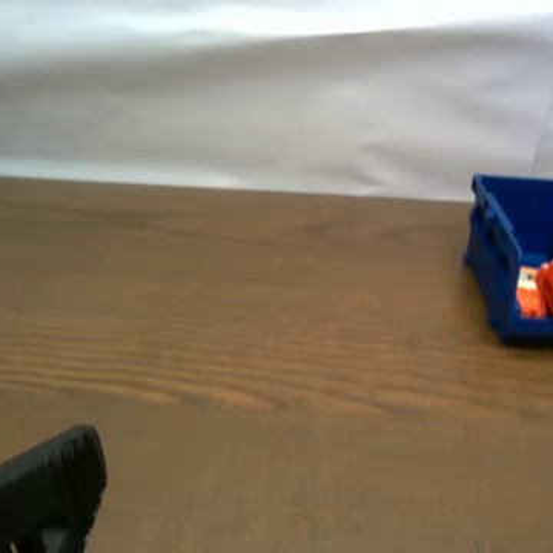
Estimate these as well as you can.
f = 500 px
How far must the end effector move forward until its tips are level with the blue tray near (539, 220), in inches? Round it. about 15 inches
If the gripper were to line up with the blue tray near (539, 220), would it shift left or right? right
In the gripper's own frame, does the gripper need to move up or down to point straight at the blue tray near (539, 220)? down
